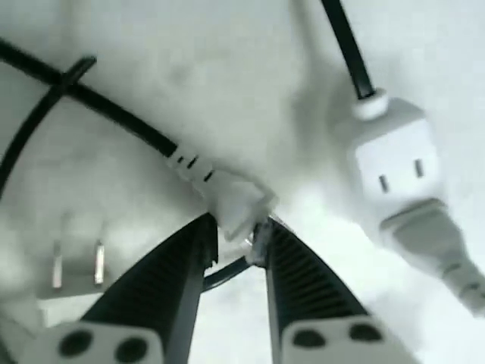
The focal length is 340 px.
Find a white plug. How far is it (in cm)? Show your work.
Location: (238, 201)
Edge pixels: (177, 148), (257, 223)
Apparent span = sqrt((257 - 177)**2 + (223 - 148)**2) = 110 px
Physical span ~ 4.0 cm
Distance = focal length * physical span / apparent span = 340 * 4.0 / 110 = 12.4 cm
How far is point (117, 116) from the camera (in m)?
0.11
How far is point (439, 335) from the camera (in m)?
0.18
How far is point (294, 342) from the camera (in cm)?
7.2
